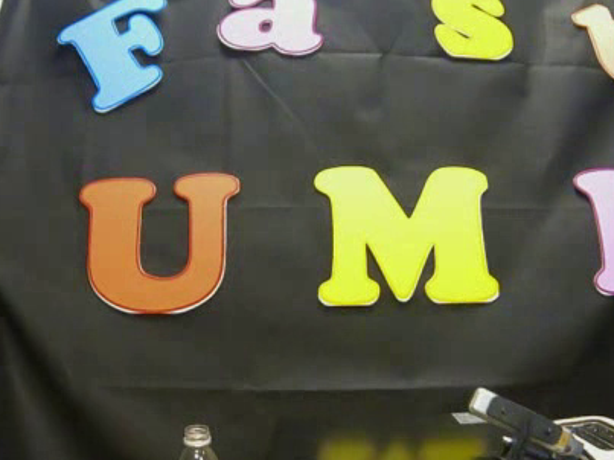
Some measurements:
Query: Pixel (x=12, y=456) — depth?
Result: 77 cm.
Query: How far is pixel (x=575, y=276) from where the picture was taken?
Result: 86 cm.
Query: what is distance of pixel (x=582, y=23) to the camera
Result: 98 cm.
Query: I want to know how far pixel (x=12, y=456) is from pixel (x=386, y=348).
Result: 81 cm.
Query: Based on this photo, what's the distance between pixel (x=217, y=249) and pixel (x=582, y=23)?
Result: 110 cm.
